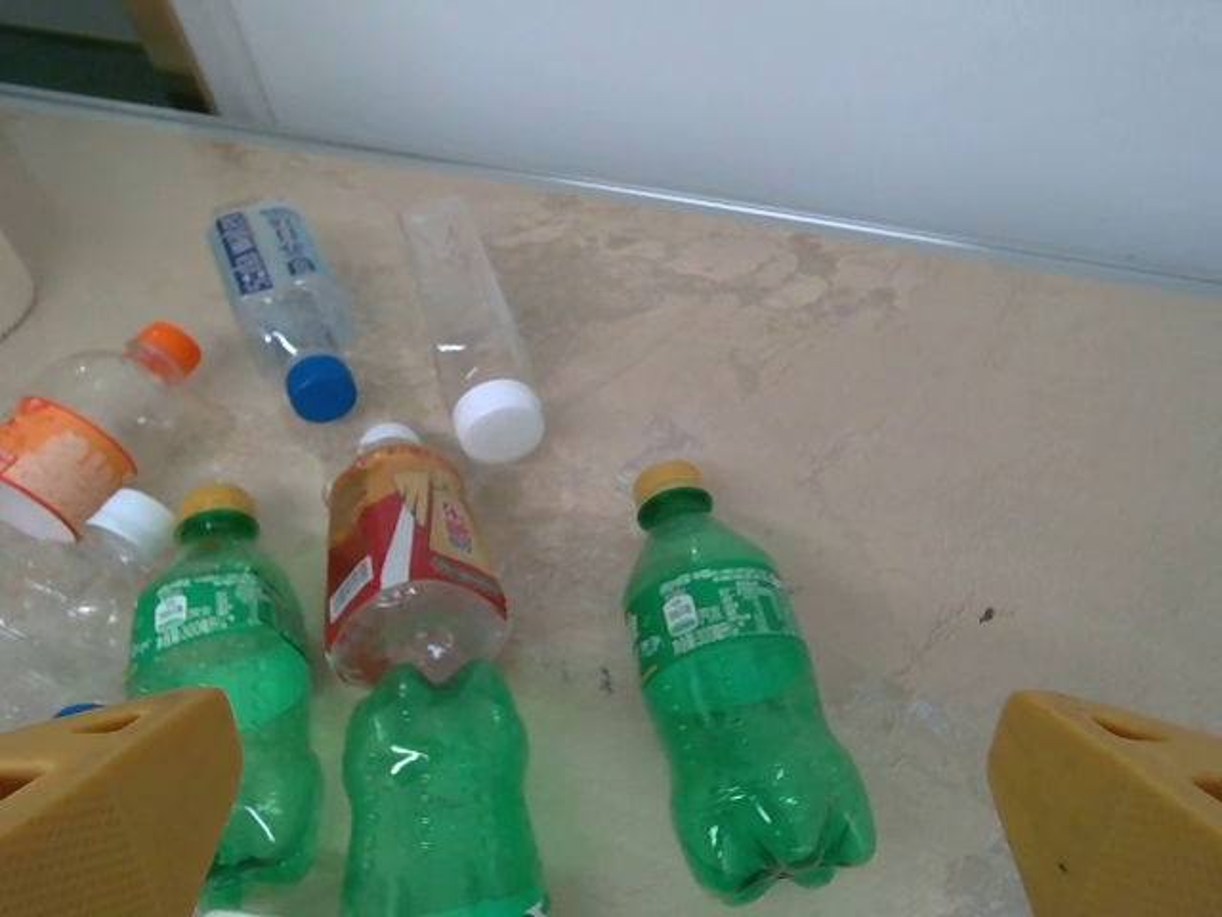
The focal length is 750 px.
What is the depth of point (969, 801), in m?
0.27
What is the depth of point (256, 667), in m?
0.26
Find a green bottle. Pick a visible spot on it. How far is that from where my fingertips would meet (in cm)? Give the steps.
Where the fingertips would meet: pixel (611, 725), depth ≈ 9.4 cm
Green bottle: pixel (745, 707), depth ≈ 24.1 cm
Ahead = object depth - fingertip depth = 24.1 - 9.4 = 14.7 cm
Right of the fingertips ≈ 4.4 cm
Down from the fingertips ≈ 4.8 cm
Distance = √(ahead² + right² + down²) = √(14.7² + 4.4² + 4.8²) = 16.1 cm
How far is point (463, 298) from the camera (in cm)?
36.3
